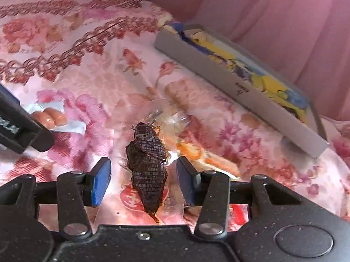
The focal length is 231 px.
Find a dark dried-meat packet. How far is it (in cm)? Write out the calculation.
Position in the image: (147, 166)
Edges: (131, 172), (167, 172)
Span in pixels = 167 - 131 = 36 px
Real span ≈ 2.2 cm
Distance = focal length × real span / span in pixels = 231 × 2.2 / 36 = 14.1 cm
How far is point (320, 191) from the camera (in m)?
0.268
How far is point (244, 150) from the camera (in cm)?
30.5
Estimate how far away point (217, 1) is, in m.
0.649
